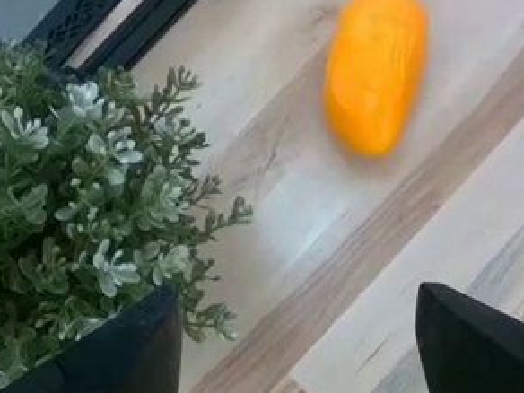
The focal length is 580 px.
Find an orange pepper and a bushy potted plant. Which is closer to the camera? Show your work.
Orange pepper: pixel (375, 60), depth ≈ 34.3 cm
Bushy potted plant: pixel (17, 212), depth ≈ 19.9 cm
Comparison: 19.9 < 34.3
Closer: bushy potted plant
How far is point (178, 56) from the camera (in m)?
0.42
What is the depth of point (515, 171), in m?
0.36
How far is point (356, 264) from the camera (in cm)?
37.0
